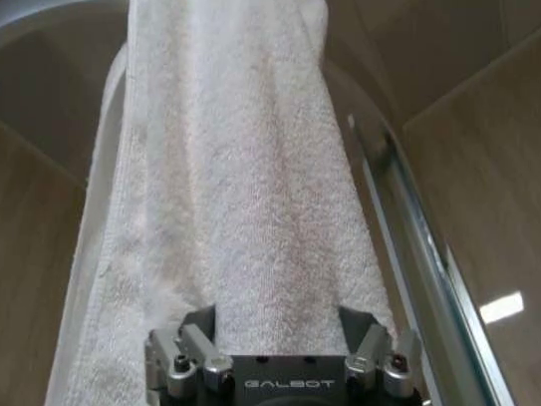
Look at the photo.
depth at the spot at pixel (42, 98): 84 cm
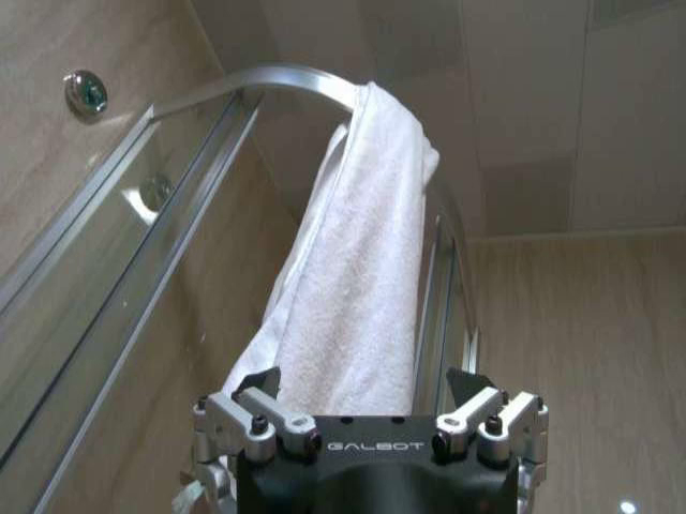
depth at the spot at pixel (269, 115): 139 cm
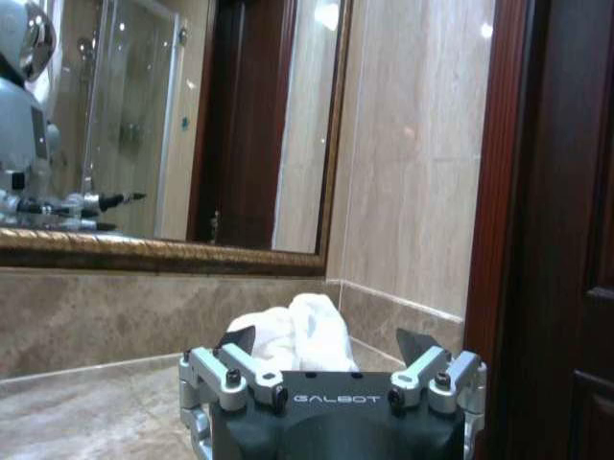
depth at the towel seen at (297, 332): 54 cm
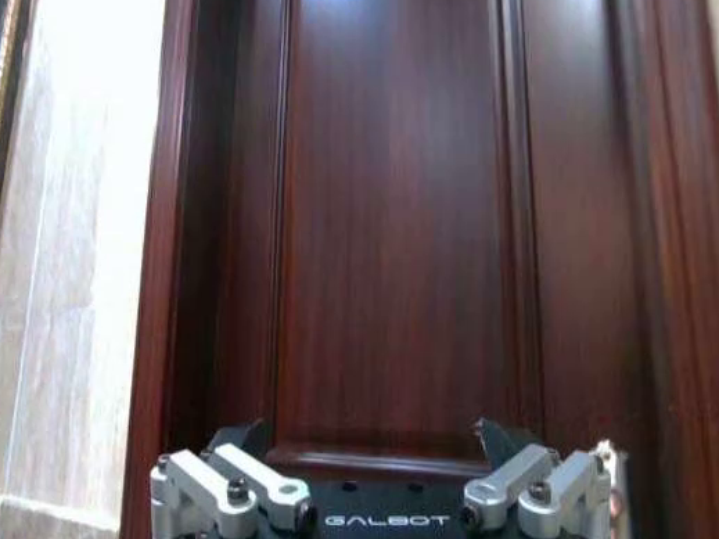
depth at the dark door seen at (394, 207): 72 cm
